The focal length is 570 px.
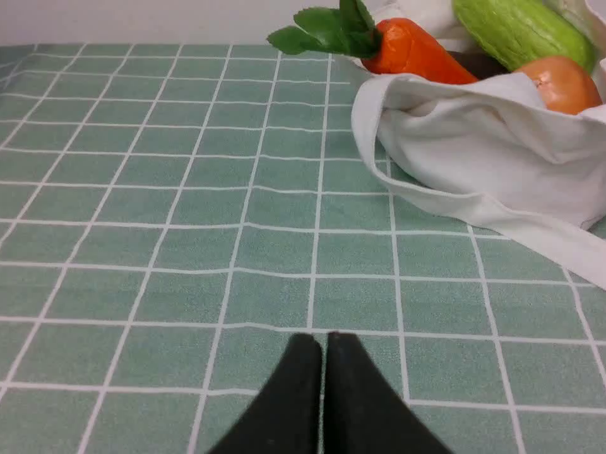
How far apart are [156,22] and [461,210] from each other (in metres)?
0.37

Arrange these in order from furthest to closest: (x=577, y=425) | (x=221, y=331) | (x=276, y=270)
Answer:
1. (x=276, y=270)
2. (x=221, y=331)
3. (x=577, y=425)

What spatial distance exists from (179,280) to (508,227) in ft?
0.65

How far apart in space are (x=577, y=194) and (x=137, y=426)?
264 millimetres

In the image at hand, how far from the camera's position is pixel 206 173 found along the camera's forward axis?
400 mm

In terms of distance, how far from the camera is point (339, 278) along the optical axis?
1.055 ft

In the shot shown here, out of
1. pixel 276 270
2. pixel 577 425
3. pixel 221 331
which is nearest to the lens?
pixel 577 425

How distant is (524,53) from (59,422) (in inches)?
13.76

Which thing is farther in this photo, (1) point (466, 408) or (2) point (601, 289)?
(2) point (601, 289)

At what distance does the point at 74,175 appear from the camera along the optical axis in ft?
1.31

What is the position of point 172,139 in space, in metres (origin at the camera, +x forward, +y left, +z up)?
(0.434, 0.099, 0.067)

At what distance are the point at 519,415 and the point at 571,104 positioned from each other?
0.17 m

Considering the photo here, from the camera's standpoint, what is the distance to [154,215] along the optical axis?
36.5 centimetres

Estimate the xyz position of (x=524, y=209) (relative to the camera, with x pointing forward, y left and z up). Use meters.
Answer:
(0.337, -0.131, 0.011)

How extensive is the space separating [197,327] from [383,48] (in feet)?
0.66

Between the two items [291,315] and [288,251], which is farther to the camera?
[288,251]

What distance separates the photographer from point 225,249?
1.118 ft

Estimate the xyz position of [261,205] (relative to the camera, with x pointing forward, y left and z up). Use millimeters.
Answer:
(373, 27, 14)

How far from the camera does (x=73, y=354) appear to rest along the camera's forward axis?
28.5cm

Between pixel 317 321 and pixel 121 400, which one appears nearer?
pixel 121 400

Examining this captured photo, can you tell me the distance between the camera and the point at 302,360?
0.329 ft

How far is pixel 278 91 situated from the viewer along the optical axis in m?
0.49

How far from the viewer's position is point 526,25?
37.6 cm
